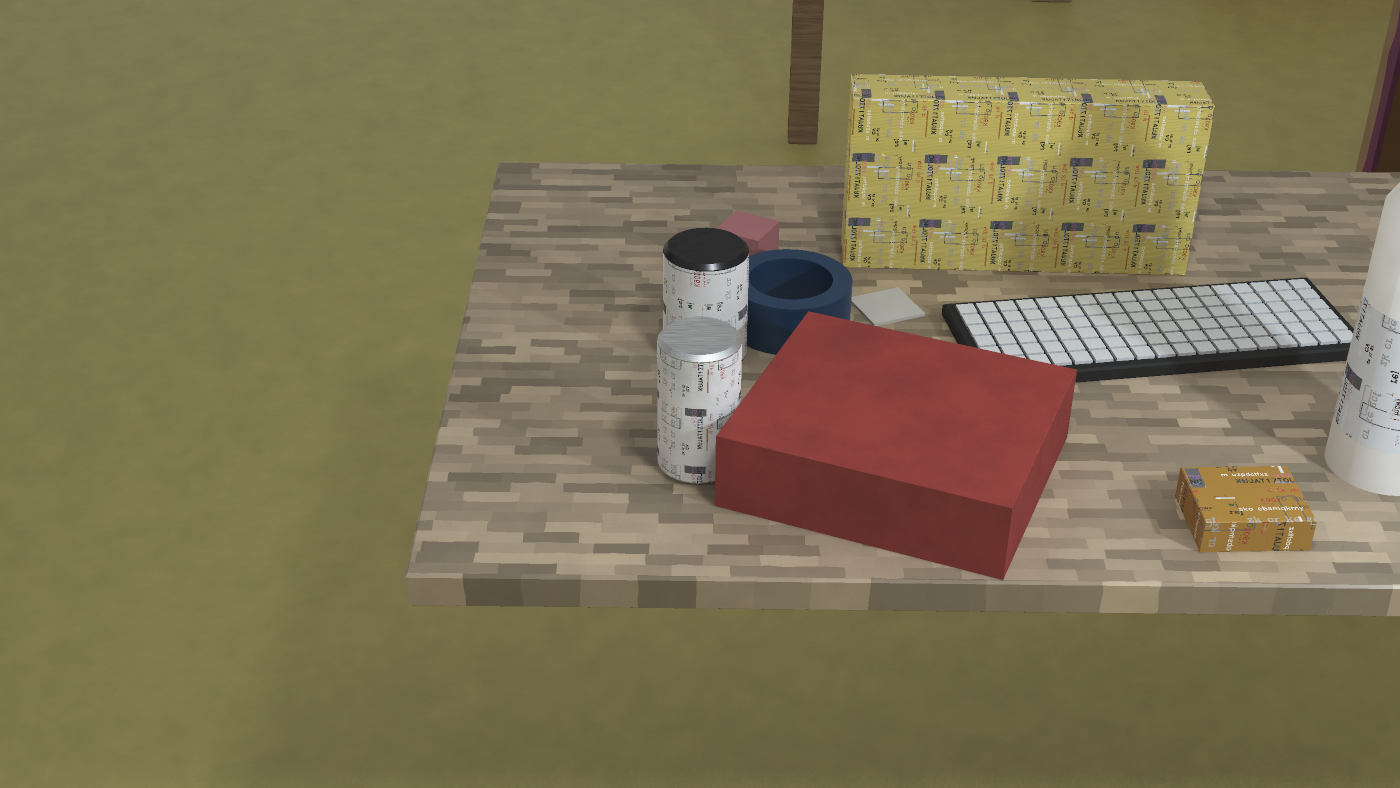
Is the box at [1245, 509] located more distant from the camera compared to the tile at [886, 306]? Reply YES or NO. NO.
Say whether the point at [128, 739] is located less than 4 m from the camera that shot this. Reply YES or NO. YES.
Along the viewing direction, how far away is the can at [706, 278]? I'd say 1.54 m.
